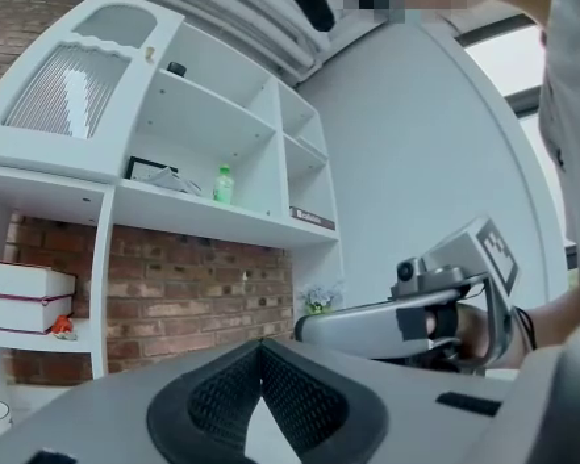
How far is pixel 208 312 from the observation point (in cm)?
60.8

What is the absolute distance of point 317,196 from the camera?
82.4cm

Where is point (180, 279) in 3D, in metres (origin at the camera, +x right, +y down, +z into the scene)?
(-0.349, 0.152, 0.564)

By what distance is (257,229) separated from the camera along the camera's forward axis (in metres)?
0.548

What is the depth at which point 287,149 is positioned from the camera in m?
0.705

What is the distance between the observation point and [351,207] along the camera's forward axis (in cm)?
107.6

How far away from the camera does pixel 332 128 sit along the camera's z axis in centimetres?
124.2

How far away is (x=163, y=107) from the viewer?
0.437 metres

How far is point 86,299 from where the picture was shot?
34.3cm

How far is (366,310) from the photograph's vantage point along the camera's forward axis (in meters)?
0.104

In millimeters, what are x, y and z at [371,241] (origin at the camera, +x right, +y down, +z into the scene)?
(407, 43, 974)

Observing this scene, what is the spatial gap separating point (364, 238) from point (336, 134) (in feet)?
2.270

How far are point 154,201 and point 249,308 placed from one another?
55.8 cm

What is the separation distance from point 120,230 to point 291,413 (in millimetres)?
632

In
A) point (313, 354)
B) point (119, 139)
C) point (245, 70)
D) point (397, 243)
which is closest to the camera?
point (313, 354)

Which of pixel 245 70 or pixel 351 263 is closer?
pixel 245 70

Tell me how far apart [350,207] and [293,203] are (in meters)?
0.365

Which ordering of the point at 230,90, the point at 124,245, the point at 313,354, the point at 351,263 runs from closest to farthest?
the point at 313,354 → the point at 124,245 → the point at 230,90 → the point at 351,263

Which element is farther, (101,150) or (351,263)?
(351,263)

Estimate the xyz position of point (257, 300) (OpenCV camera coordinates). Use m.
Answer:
(-0.131, 0.281, 0.773)

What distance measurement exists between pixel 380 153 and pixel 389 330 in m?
1.109

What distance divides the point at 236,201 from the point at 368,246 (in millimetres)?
679

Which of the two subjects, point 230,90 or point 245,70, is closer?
point 245,70
